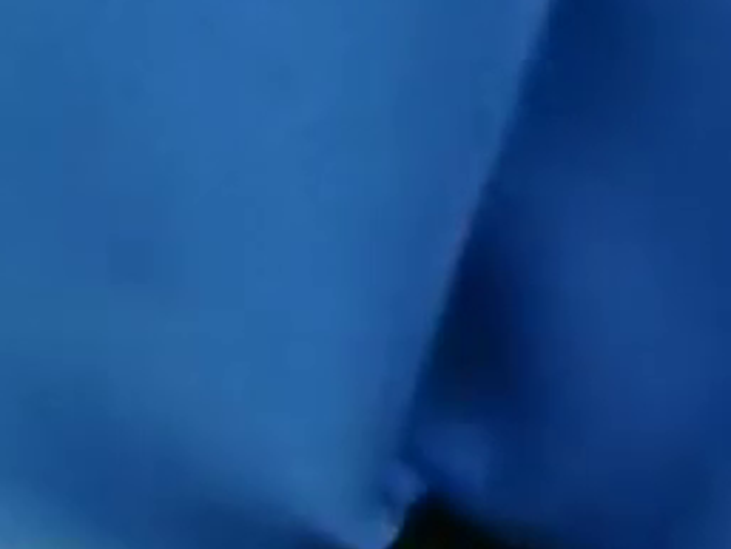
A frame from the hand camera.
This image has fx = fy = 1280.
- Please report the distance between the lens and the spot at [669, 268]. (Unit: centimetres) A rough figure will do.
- Somewhere near 11 cm.
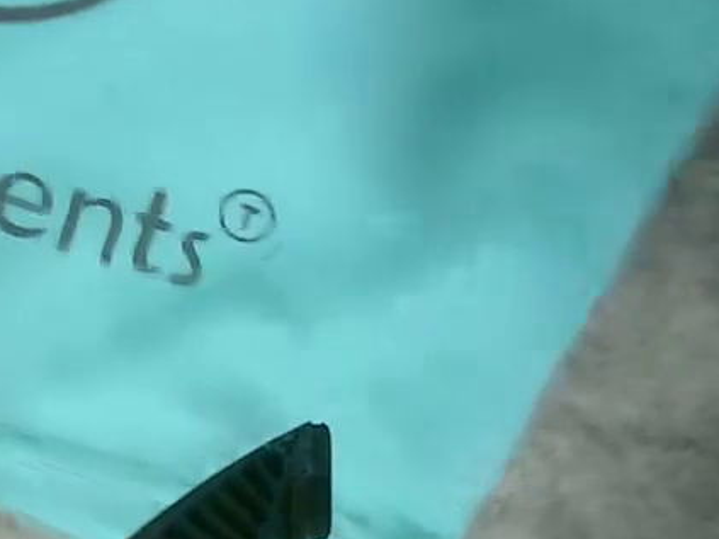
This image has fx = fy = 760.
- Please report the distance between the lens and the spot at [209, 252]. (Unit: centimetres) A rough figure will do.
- Somewhere near 18 cm.
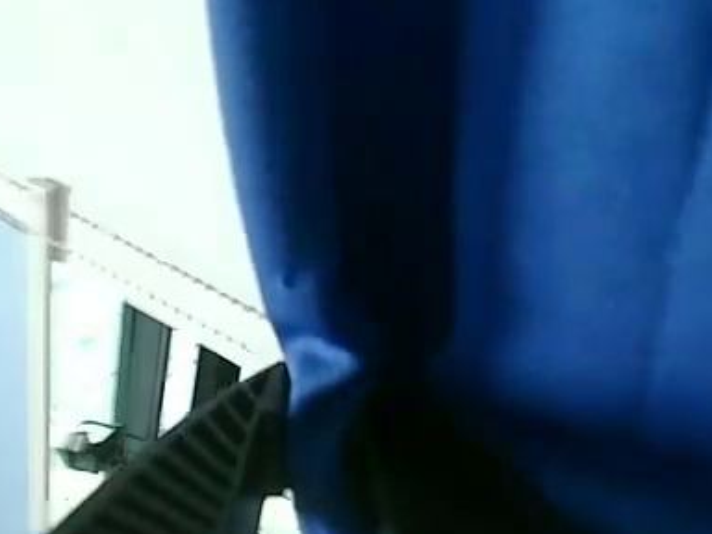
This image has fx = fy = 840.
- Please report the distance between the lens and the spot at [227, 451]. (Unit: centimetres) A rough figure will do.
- Somewhere near 11 cm.
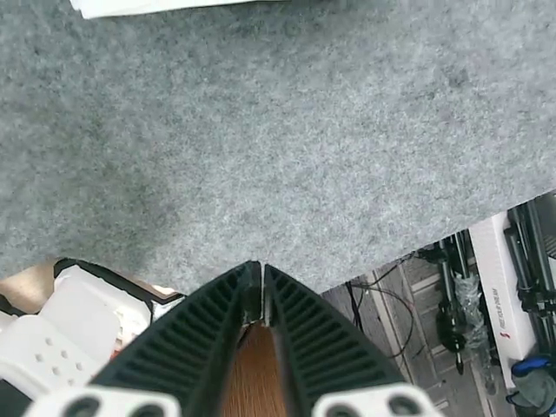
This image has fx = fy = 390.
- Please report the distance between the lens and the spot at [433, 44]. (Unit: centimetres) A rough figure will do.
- Somewhere near 24 cm.
